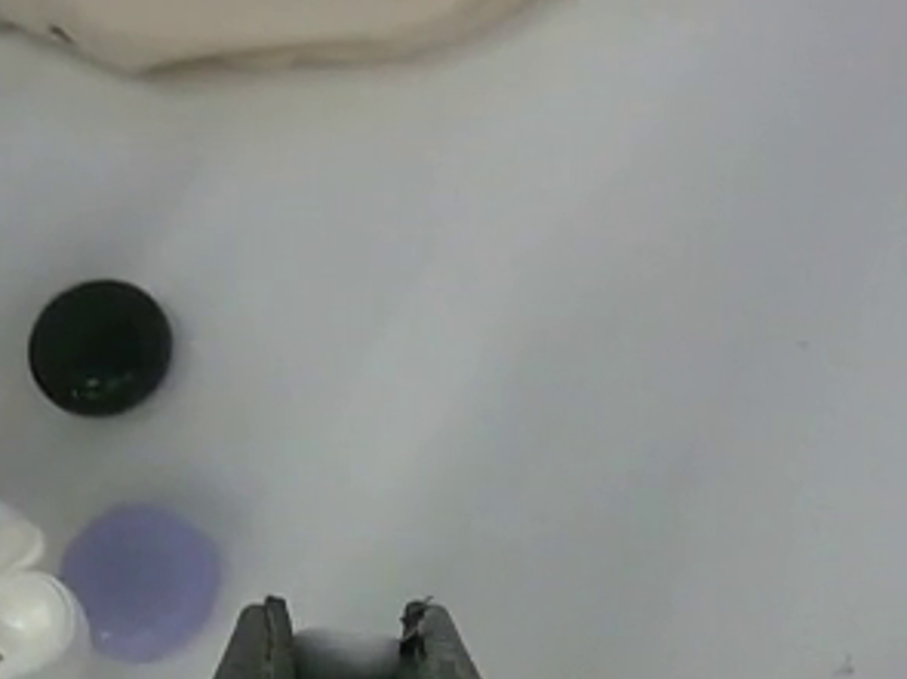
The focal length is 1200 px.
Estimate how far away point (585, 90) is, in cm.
43.1
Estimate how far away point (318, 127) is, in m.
0.439
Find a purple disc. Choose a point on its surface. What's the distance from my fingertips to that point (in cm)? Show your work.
Where the fingertips would meet: pixel (357, 628), depth: about 14.9 cm
Purple disc: pixel (142, 573), depth: about 36.5 cm
Forward = object depth - fingertip depth = 36.5 - 14.9 = 21.6 cm
Right of the fingertips: about -6.8 cm
Down from the fingertips: about 0.8 cm
Straight-line distance = sqrt(forward^2 + right^2 + down^2) = sqrt(21.6^2 + (-6.8)^2 + 0.8^2) = 22.7 cm
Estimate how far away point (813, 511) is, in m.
0.368
